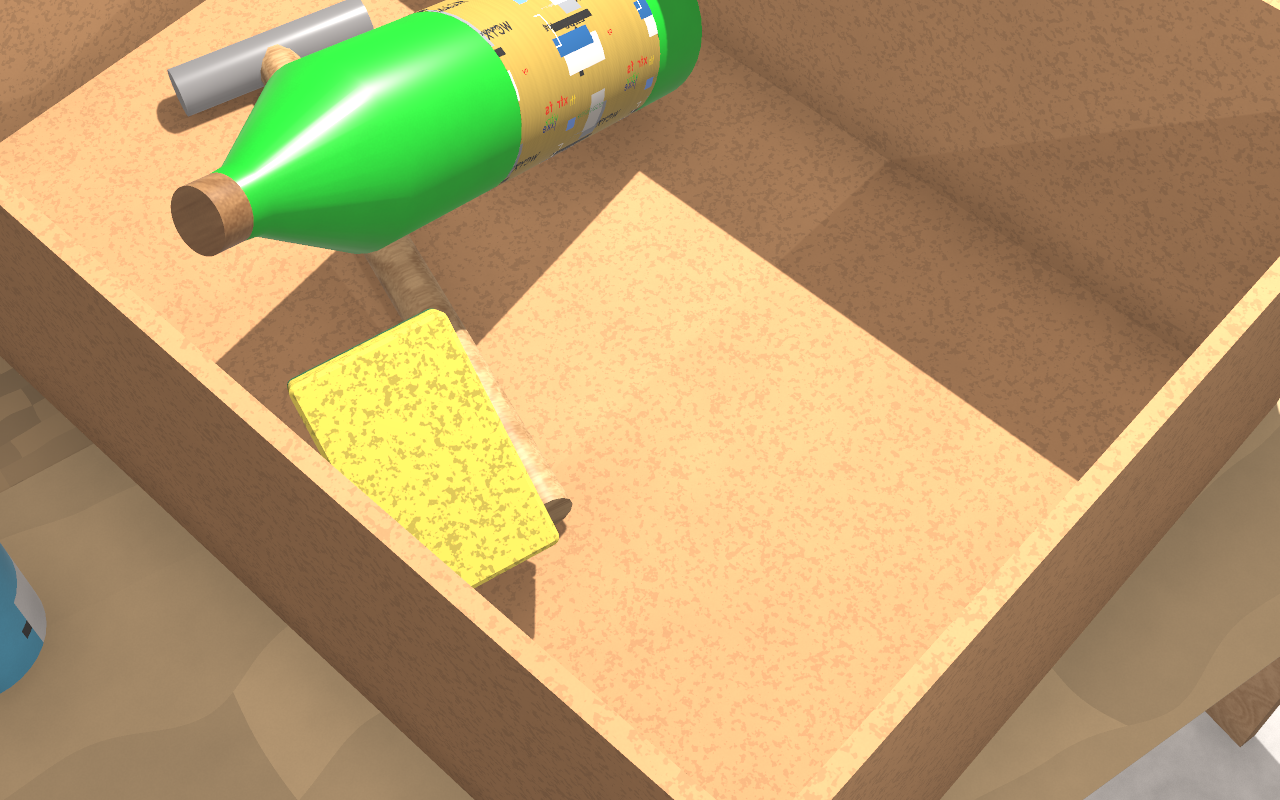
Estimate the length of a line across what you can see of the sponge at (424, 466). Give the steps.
Actual size ≈ 11.4 cm
Endpoints: (361, 343), (484, 582)
Size in the image = √((484 − 361)² + (582 − 343)²) = 269 px
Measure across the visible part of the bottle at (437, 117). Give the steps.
Actual size ≈ 8.5 cm
Endpoints: (398, 19), (470, 200)
Size in the image = √((470 − 398)² + (200 − 19)²) = 195 px
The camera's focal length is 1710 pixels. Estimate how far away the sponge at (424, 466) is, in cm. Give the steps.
Distance = focal length × actual size ÷ size in the image = 1710 × 11.4 ÷ 269 = 72.5 cm
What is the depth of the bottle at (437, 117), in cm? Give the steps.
Distance = focal length × actual size ÷ size in the image = 1710 × 8.5 ÷ 195 = 74.5 cm
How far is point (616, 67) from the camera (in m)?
0.824
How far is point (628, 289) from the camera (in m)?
0.859
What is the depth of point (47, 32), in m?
0.895
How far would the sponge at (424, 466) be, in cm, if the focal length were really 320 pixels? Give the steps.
Distance = focal length × actual size ÷ size in the image = 320 × 11.4 ÷ 269 = 13.6 cm
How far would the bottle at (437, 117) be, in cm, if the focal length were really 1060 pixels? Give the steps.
Distance = focal length × actual size ÷ size in the image = 1060 × 8.5 ÷ 195 = 46.2 cm
